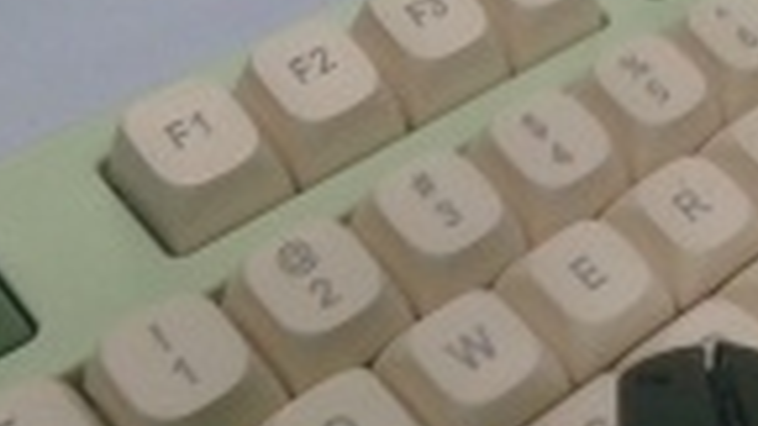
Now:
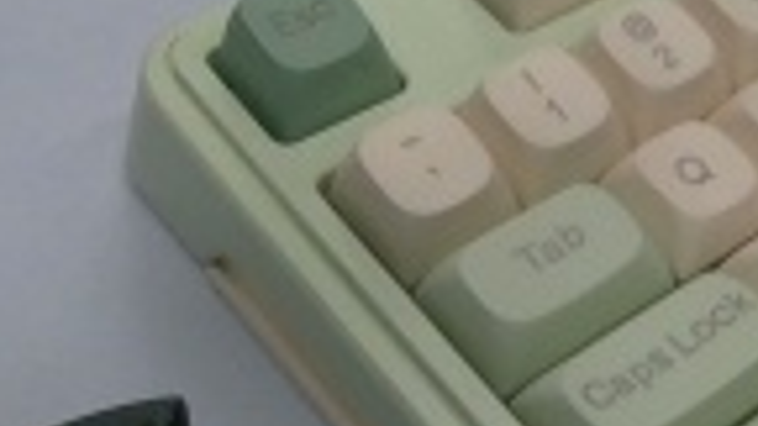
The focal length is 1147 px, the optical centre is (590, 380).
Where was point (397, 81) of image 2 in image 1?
[25, 329]
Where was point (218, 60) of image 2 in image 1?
out of view
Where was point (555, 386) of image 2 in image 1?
out of view
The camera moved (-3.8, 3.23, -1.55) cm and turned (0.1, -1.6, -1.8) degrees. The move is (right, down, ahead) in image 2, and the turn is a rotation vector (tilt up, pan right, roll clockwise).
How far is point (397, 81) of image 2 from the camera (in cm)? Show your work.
Same point in image 1: (25, 329)
Lens distortion: small
With the camera's turn undone = (25, 329) rotated by (-0.1, 1.6, 1.8) degrees = (66, 315)
Parallax in x = 66 − 397 = -331 px
Pixels from centre = 66 − 590 = -524 px
Depth = (focal length × move right − pixels from centre × move ahead) ÷ parallax = (1147 × (-3.8) − (-524) × (-1.55)) ÷ (-331) = (-4358.6 − 812.2) ÷ (-331) = -5170.8 ÷ (-331) = 15.6 cm
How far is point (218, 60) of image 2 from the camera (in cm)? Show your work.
Same point in image 1: out of view, so can't triangulate
Depth ≈ 15.2 cm
